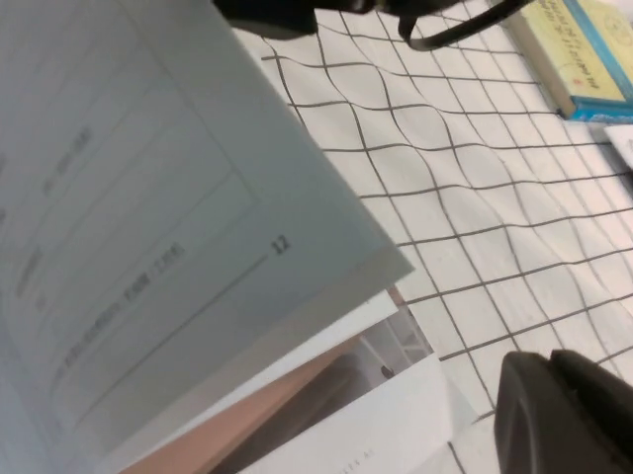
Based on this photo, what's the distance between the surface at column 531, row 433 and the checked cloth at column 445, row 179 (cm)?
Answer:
Somewhere around 42.5 centimetres.
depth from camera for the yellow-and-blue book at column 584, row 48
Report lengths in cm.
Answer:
Roughly 73.3 centimetres from the viewpoint.
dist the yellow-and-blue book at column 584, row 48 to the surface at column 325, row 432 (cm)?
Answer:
Around 62.6 centimetres.
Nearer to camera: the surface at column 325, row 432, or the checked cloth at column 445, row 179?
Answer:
That's the surface at column 325, row 432.
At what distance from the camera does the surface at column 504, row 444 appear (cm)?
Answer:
Around 10.9 centimetres.
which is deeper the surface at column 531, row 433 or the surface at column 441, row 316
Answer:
It would be the surface at column 441, row 316.
